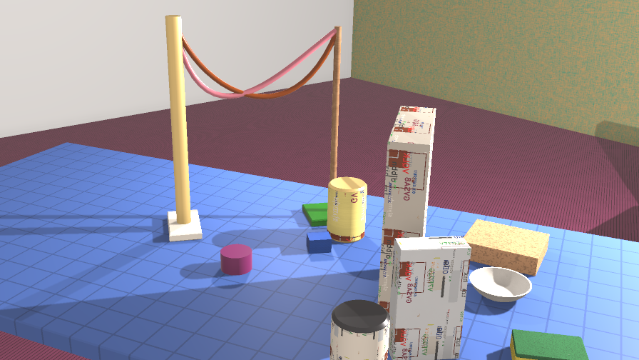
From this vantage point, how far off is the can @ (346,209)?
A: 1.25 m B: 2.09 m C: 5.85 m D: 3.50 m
A

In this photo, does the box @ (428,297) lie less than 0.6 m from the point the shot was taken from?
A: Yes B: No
B

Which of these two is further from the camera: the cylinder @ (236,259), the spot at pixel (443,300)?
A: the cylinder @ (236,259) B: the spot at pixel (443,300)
A

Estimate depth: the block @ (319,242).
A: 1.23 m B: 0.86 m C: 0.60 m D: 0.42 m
A

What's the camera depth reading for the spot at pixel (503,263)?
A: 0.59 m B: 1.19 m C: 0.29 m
B

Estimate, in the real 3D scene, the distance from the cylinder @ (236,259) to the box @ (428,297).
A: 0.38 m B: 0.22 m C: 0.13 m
A

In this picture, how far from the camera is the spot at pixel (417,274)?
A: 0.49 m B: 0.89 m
B

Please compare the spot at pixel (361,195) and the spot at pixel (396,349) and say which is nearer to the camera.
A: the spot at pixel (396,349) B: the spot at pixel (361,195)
A

